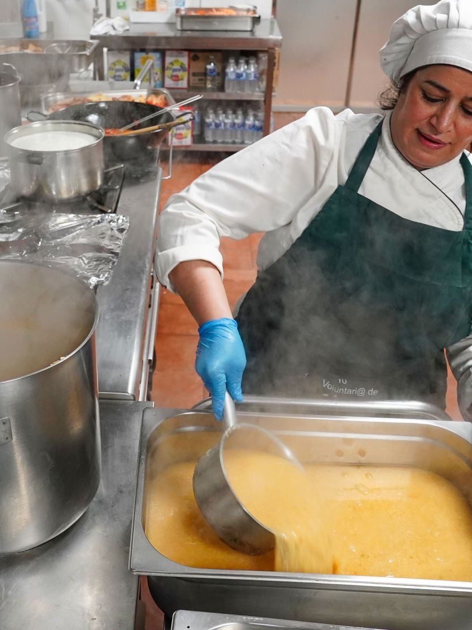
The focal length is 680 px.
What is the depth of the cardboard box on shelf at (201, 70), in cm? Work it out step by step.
Edges: (205, 51), (205, 90)
Actual size ~ 28.6 cm
Size in the image = 90 - 51 = 39 px
Distance = focal length * actual size / size in the image = 680 * 28.6 / 39 = 498.7 cm
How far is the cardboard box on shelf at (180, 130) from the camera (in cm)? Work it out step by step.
Edges: (182, 108), (182, 146)
Actual size ~ 28.1 cm
Size in the image = 146 - 108 = 38 px
Distance = focal length * actual size / size in the image = 680 * 28.1 / 38 = 502.8 cm
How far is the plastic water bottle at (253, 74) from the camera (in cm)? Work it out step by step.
Edges: (251, 57), (252, 92)
Actual size ~ 25.6 cm
Size in the image = sqrt((252 - 251)**2 + (92 - 57)**2) = 35 px
Distance = focal length * actual size / size in the image = 680 * 25.6 / 35 = 497.4 cm
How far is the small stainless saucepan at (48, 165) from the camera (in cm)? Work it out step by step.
Edges: (8, 161), (104, 162)
Actual size ~ 27.3 cm
Size in the image = sqrt((104 - 8)**2 + (162 - 161)**2) = 96 px
Distance = focal length * actual size / size in the image = 680 * 27.3 / 96 = 193.4 cm
